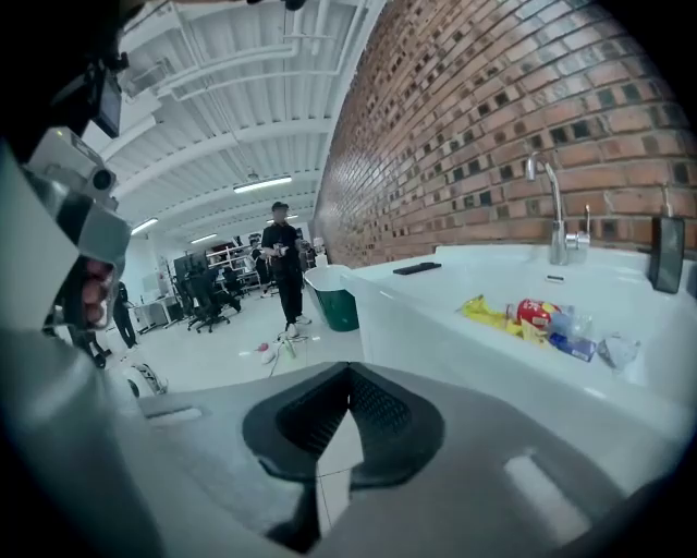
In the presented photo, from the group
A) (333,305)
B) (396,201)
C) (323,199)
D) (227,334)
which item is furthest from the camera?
(323,199)

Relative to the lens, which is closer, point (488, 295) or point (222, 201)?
point (488, 295)

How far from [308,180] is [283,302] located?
3.203 m

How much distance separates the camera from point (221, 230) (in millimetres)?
4675

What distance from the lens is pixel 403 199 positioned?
0.890m

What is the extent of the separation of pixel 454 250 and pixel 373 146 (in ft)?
3.261

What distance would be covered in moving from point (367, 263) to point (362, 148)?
1070mm

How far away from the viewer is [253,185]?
264.9 centimetres

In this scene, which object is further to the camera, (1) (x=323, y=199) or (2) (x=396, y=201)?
(1) (x=323, y=199)

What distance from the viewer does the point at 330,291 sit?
159.5 centimetres

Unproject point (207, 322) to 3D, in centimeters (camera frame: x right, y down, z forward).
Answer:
(-262.9, 77.0, 242.1)

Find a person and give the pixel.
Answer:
[284, 262]

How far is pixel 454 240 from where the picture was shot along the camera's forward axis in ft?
2.053

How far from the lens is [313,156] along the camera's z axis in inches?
111.45

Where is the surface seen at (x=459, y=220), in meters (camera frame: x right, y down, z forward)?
(0.439, -0.241, 0.578)

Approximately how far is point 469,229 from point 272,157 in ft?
11.470

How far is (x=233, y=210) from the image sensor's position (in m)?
4.137

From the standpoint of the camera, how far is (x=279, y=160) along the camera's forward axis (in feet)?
8.863
